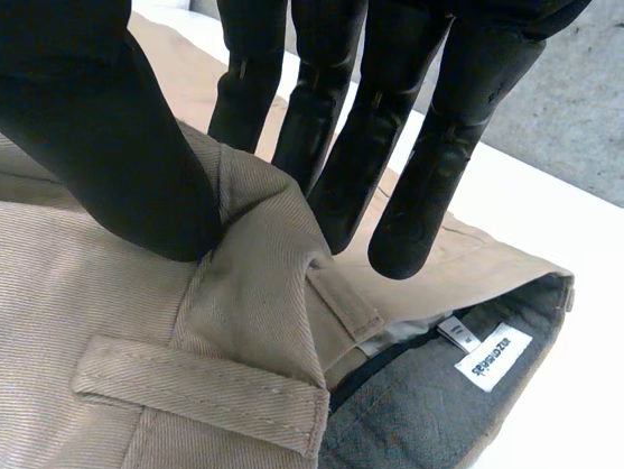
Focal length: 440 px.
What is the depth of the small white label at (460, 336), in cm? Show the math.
Actual size ≈ 1.8 cm
Endpoints: (444, 321), (473, 349)
Apparent size = √((473 - 444)² + (349 - 321)²) = 40 px
Depth = focal length · actual size / apparent size = 440 · 1.8 / 40 = 19.8 cm
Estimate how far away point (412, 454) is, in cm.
15.3
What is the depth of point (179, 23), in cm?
72.4
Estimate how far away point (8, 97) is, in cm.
5.8
